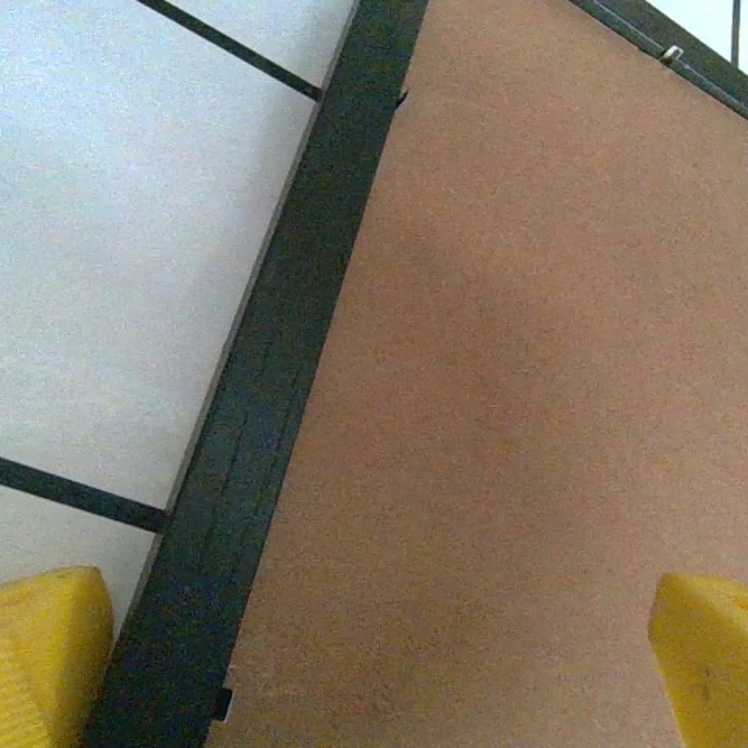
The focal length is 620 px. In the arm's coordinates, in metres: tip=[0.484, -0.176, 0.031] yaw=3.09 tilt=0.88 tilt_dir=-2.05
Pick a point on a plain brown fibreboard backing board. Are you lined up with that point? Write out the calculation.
Plain brown fibreboard backing board: pixel (591, 385)
Spot straight below the gripper: (336, 598)
Error right in the image ≈ 0.066 m
Error up in the image ≈ 0.047 m
Image right, in the arm's axes = (cos(yaw), sin(yaw)) = (cos(3.09), sin(3.09)) = (-0.999, 0.052)
Image up, in the arm's axes = (-sin(yaw), cos(yaw)) = (-0.052, -0.999)
Move = error right * image right + error up * image up = 0.066 * (-0.999, 0.052) + 0.047 * (-0.052, -0.999) = (-0.068, -0.044) m
Target = tip + move = (0.484, -0.176) + (-0.068, -0.044) = (0.416, -0.220) m
Length of the move = sqrt((-0.068)^2 + (-0.044)^2) = 0.081 m
Lined up (within 0.02 m)? 0.081 >= 0.02, so no
